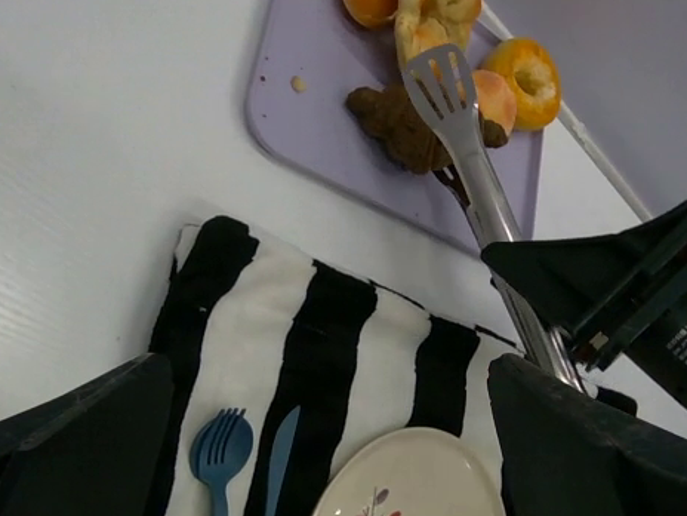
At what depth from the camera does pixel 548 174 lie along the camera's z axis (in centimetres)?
61.1

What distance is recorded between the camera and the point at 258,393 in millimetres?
368

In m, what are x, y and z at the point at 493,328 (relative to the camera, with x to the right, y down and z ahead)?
(0.136, 0.064, 0.521)

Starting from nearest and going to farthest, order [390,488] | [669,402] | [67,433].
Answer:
[67,433], [390,488], [669,402]

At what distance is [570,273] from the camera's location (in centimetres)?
33.0

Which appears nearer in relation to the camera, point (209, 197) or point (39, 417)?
point (39, 417)

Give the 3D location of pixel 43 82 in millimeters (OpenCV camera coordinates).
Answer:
(-167, -97, 329)

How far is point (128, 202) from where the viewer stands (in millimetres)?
345

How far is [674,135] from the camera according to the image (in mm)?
635

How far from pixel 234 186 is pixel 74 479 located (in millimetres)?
308

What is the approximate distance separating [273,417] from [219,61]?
23.9 cm

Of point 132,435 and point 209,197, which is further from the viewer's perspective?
point 209,197

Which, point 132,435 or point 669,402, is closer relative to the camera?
point 132,435

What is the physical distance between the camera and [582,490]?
0.088 meters

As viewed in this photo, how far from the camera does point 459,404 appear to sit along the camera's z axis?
469 millimetres

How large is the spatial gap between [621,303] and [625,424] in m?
0.253

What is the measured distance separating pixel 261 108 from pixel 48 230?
0.165 m

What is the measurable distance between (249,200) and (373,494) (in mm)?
224

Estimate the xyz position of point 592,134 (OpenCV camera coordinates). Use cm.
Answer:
(28.9, -14.3, 67.4)

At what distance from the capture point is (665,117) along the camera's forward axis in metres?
0.621

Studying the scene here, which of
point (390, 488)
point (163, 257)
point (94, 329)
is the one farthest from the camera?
point (390, 488)

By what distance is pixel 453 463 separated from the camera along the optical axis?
453 millimetres

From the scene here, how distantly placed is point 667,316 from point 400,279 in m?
0.198
